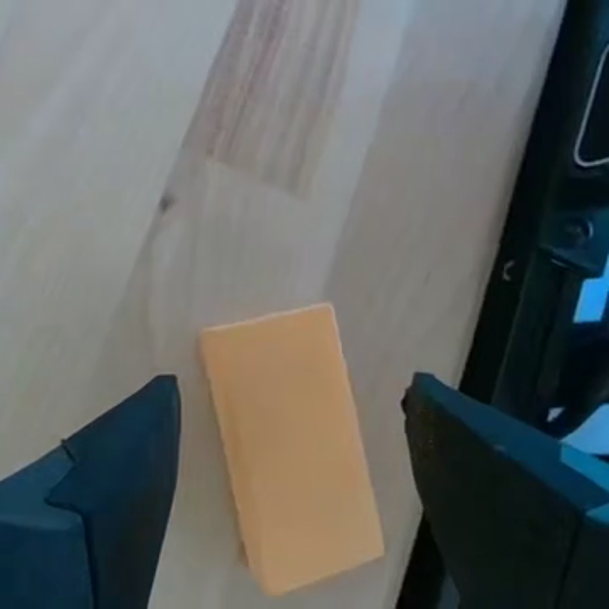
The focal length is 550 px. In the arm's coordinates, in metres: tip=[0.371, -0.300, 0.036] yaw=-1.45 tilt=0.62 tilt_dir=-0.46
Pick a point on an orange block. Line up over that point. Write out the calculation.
Orange block: at (291, 444)
Where the gripper would land: (251, 405)
Error right in the picture ≈ 0.010 m
Error up in the picture ≈ -0.008 m
Picture right, in the arm's axes = (cos(yaw), sin(yaw)) = (cos(-1.45), sin(-1.45)) = (0.121, -0.993)
Picture up, in the arm's axes = (-sin(yaw), cos(yaw)) = (0.993, 0.121)
Move = error right × picture right + error up × picture up = 0.010 × (0.121, -0.993) + (-0.008) × (0.993, 0.121) = (-0.007, -0.011) m
New position = tip + move = (0.371, -0.300) + (-0.007, -0.011) = (0.364, -0.311) m
Length of the move = √((-0.007)² + (-0.011)²) = 0.013 m
Lined up before the move (within 0.02 m)? 0.013 < 0.02, so yes
